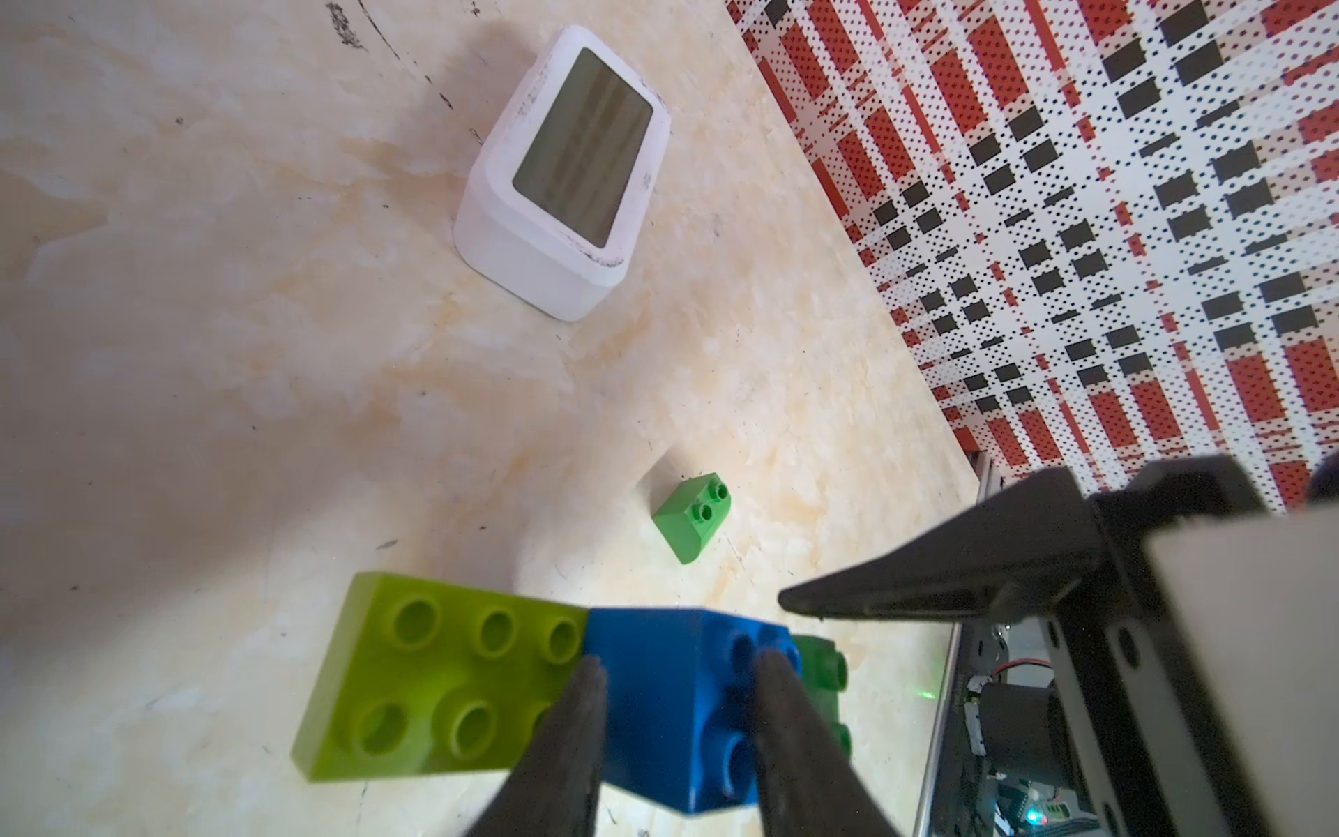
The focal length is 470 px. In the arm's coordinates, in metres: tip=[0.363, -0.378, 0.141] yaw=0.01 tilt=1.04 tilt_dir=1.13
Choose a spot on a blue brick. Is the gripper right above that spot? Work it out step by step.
Blue brick: at (676, 655)
Spot straight below the gripper: (676, 679)
Gap right in the image ≈ -0.003 m
Gap up in the image ≈ 0.005 m
Image right, in the arm's axes = (cos(yaw), sin(yaw)) = (cos(0.01), sin(0.01)) = (1.000, 0.010)
Image up, in the arm's axes = (-sin(yaw), cos(yaw)) = (-0.010, 1.000)
Move = gap right * image right + gap up * image up = -0.003 * (1.000, 0.010) + 0.005 * (-0.010, 1.000) = (-0.003, 0.005) m
Target = tip + move = (0.363, -0.378) + (-0.003, 0.005) = (0.360, -0.373) m
Length of the move = sqrt((-0.003)^2 + 0.005^2) = 0.006 m
Lined up (within 0.02 m)? 0.006 < 0.02, so yes
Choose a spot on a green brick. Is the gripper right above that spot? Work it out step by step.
Green brick: at (448, 667)
Spot straight below the gripper: (676, 679)
Gap right in the image ≈ -0.039 m
Gap up in the image ≈ 0.002 m
Image right, in the arm's axes = (cos(yaw), sin(yaw)) = (cos(0.01), sin(0.01)) = (1.000, 0.010)
Image up, in the arm's axes = (-sin(yaw), cos(yaw)) = (-0.010, 1.000)
Move = gap right * image right + gap up * image up = -0.039 * (1.000, 0.010) + 0.002 * (-0.010, 1.000) = (-0.039, 0.002) m
Target = tip + move = (0.363, -0.378) + (-0.039, 0.002) = (0.324, -0.376) m
Length of the move = sqrt((-0.039)^2 + 0.002^2) = 0.039 m
Lined up (within 0.02 m)? 0.039 >= 0.02, so no
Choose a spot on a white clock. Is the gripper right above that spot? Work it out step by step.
White clock: at (565, 169)
Spot straight below the gripper: (676, 679)
Gap right in the image ≈ -0.012 m
Gap up in the image ≈ 0.193 m
Image right, in the arm's axes = (cos(yaw), sin(yaw)) = (cos(0.01), sin(0.01)) = (1.000, 0.010)
Image up, in the arm's axes = (-sin(yaw), cos(yaw)) = (-0.010, 1.000)
Move = gap right * image right + gap up * image up = -0.012 * (1.000, 0.010) + 0.193 * (-0.010, 1.000) = (-0.014, 0.193) m
Target = tip + move = (0.363, -0.378) + (-0.014, 0.193) = (0.349, -0.185) m
Length of the move = sqrt((-0.014)^2 + 0.193^2) = 0.194 m
Lined up (within 0.02 m)? 0.194 >= 0.02, so no
